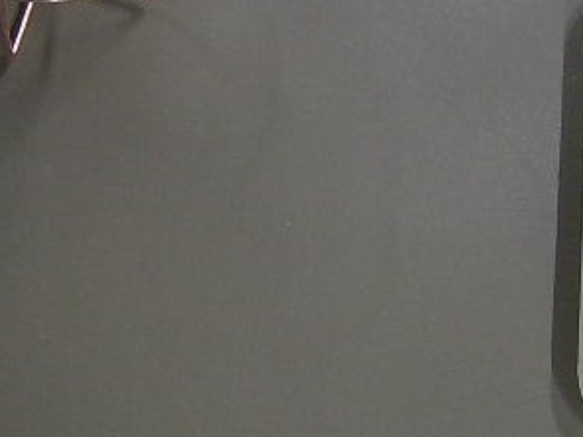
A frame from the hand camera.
Q1. how far away is the spot at pixel [491, 85] from the camera in this shot
No need to be exact. Reply in plain English.
A1. Judging by eye, the spot at pixel [491, 85] is 0.40 m from the camera.

Q2. how far away is the spot at pixel [459, 178] from the camera in this shot
No need to be exact. Reply in plain English.
A2. Judging by eye, the spot at pixel [459, 178] is 0.38 m from the camera.

Q3. how far away is the spot at pixel [182, 164] from the camera in this shot
No need to be exact. Reply in plain English.
A3. Judging by eye, the spot at pixel [182, 164] is 0.36 m from the camera.

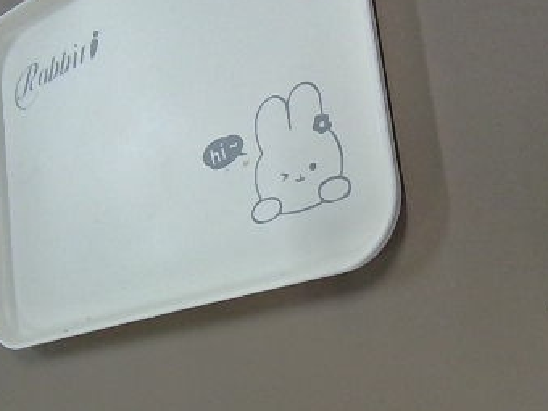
Q4. how far away is the spot at pixel [232, 308] from the camera in this shot
No need to be exact. Reply in plain English.
A4. Judging by eye, the spot at pixel [232, 308] is 0.39 m from the camera.

Q5. how far away is the spot at pixel [511, 179] from the camera in this shot
No need to be exact. Reply in plain English.
A5. Judging by eye, the spot at pixel [511, 179] is 0.30 m from the camera.

Q6. how far away is the spot at pixel [510, 237] from the camera in this shot
No need to be exact. Reply in plain English.
A6. Judging by eye, the spot at pixel [510, 237] is 0.30 m from the camera.

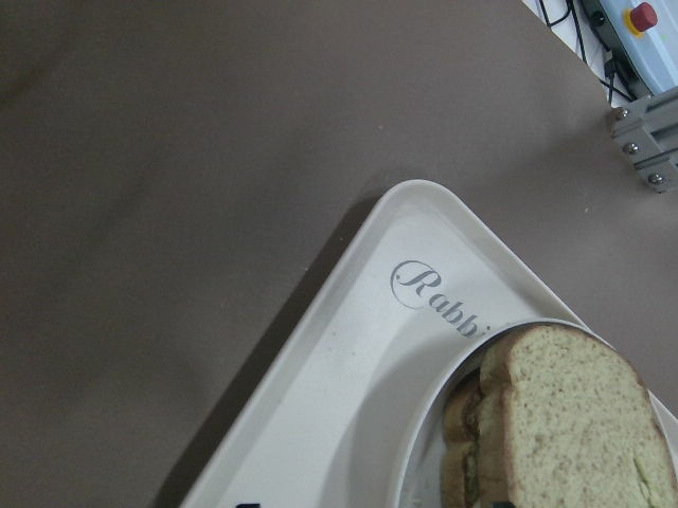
Q7. how far away is the spot at pixel [525, 179] from the camera in this shot
No need to be exact. Reply in plain English.
A7. Judging by eye, the spot at pixel [525, 179] is 0.31 m from the camera.

Q8. how far away is the spot at pixel [104, 162] from the camera in this shot
No need to be exact. Reply in plain English.
A8. Judging by eye, the spot at pixel [104, 162] is 0.19 m from the camera.

Q9. how far away is the spot at pixel [10, 31] from the camera in this shot
No need to be exact. Reply in plain English.
A9. Judging by eye, the spot at pixel [10, 31] is 0.18 m from the camera.

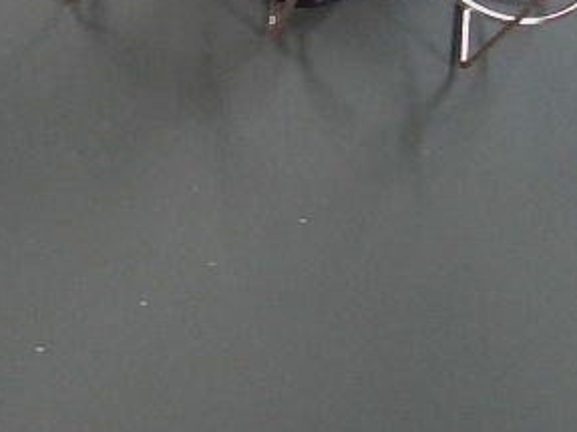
Q10. how far away is the spot at pixel [268, 65] from the camera in this shot
No need to be exact. Reply in plain English.
A10. Judging by eye, the spot at pixel [268, 65] is 0.41 m from the camera.

Q11. how far away is the spot at pixel [382, 205] from the camera in this shot
No need to be exact. Reply in plain English.
A11. Judging by eye, the spot at pixel [382, 205] is 0.41 m from the camera.

Q12. how far away is the spot at pixel [95, 222] from the camera in this shot
No need to be exact. Reply in plain English.
A12. Judging by eye, the spot at pixel [95, 222] is 0.38 m from the camera.

